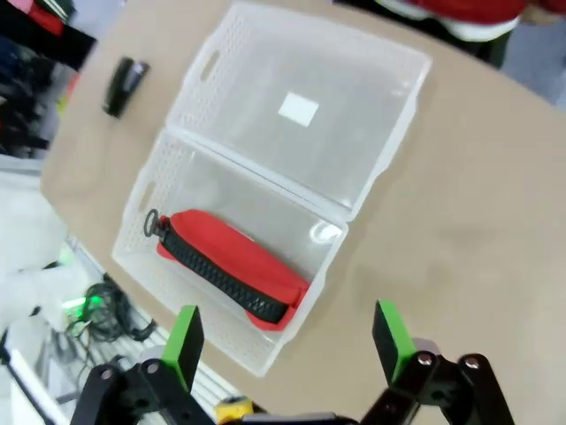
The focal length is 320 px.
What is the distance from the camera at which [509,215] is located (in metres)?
0.335

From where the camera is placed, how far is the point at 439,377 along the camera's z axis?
0.086m

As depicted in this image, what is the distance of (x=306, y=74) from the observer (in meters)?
0.428

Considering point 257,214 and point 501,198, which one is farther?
point 257,214

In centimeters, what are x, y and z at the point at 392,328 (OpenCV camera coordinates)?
(4.1, 4.2, 11.1)

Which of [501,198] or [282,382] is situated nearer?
[501,198]

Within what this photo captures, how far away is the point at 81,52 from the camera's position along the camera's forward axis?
131.2cm

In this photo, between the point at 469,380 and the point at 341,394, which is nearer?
the point at 469,380

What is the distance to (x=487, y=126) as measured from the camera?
0.347 metres

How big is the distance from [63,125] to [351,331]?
2.480ft

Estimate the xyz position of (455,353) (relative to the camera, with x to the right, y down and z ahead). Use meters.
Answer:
(0.224, 0.177, 0.349)

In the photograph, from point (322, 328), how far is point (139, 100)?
0.504 meters

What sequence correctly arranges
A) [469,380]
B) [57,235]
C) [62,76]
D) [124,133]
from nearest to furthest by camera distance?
[469,380] → [124,133] → [57,235] → [62,76]

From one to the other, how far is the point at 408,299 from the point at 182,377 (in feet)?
1.115

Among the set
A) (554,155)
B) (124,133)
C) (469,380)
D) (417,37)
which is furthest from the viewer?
(124,133)

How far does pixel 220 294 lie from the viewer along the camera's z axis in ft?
1.503

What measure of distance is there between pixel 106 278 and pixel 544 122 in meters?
0.908

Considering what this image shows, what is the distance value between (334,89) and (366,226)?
19.1 cm

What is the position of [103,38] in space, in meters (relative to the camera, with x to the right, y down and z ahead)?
(-0.433, -0.429, 0.595)

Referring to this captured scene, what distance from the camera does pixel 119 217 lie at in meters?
0.533

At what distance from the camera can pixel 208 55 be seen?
0.403 m

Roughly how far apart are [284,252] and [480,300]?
26.9 cm

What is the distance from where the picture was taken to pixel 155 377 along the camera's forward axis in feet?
0.288
